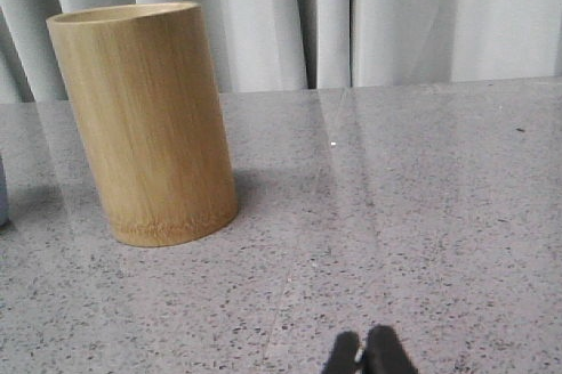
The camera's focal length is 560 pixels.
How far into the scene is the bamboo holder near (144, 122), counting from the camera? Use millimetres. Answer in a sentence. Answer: Measured from the camera, the bamboo holder near (144, 122) is 301 mm away.
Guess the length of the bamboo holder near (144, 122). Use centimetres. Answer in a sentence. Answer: Judging from the image, the bamboo holder near (144, 122) is about 15.0 cm long.
